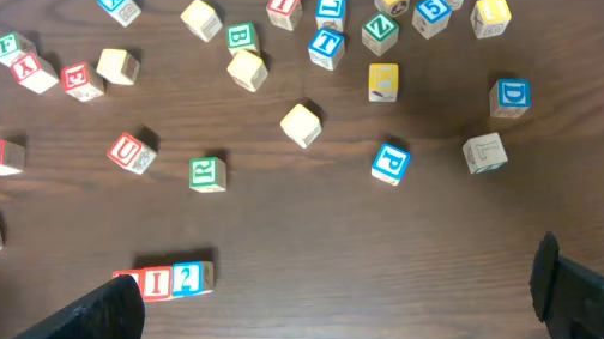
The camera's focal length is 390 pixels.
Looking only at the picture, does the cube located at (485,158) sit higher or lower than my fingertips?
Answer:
higher
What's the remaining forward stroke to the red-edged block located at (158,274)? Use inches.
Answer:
~8.6 inches
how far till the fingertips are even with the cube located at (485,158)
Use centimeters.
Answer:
~27.1 centimeters
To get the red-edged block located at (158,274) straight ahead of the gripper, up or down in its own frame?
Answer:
down
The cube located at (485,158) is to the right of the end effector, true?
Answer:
yes
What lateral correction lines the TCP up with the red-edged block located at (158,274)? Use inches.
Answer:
left by 6.5 inches
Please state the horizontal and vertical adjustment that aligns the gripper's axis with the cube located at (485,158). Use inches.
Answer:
right by 5.9 inches; down by 3.4 inches
